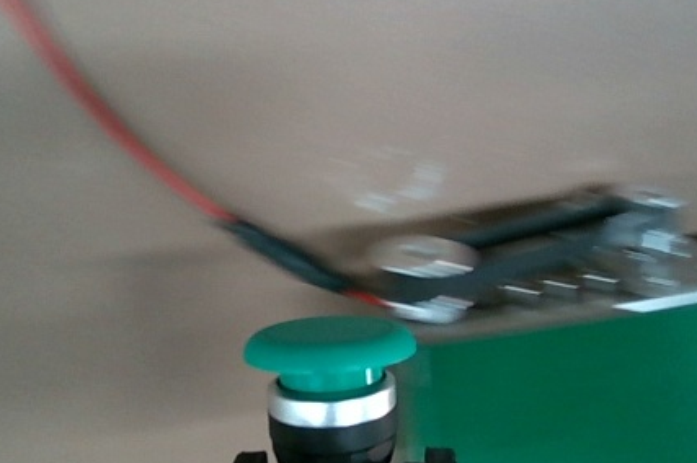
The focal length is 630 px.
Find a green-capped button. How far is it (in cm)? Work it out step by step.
Location: (324, 354)
Endpoints: (244, 355), (412, 355)
Size in the image = 412 - 244 = 168 px
True size ≈ 3.7 cm
Distance = focal length × true size / size in the image = 630 × 3.7 / 168 = 13.9 cm
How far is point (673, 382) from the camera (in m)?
0.236
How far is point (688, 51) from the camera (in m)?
0.263
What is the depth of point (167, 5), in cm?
21.9
